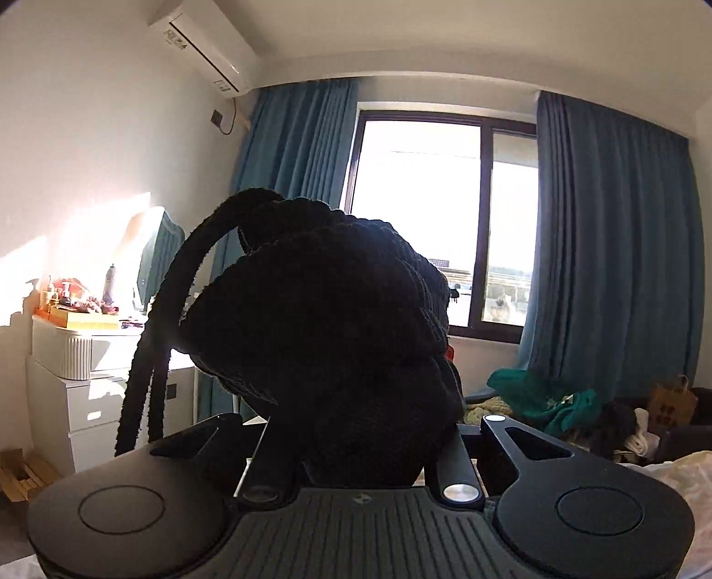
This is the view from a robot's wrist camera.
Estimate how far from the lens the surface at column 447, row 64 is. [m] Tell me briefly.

1.60m, roughly.

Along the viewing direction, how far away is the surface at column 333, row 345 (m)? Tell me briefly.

I'd estimate 0.09m.

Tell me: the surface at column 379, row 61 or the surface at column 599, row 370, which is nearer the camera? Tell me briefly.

The surface at column 599, row 370, it seems.

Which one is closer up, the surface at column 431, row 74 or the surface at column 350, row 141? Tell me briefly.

That would be the surface at column 431, row 74.

